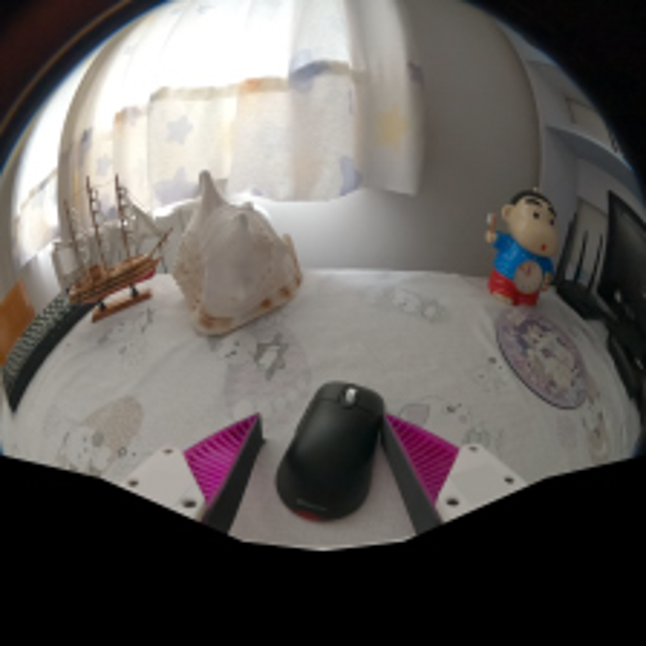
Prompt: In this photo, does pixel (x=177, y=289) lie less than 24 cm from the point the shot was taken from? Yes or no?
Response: No.

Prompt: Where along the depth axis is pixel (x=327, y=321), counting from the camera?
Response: Approx. 32.6 cm.

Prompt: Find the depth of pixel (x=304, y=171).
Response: Approx. 44.2 cm.

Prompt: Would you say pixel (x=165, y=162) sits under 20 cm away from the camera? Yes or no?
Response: No.

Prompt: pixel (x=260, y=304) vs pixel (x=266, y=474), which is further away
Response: Pixel (x=260, y=304).

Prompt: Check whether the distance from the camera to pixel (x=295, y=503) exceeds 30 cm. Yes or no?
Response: No.

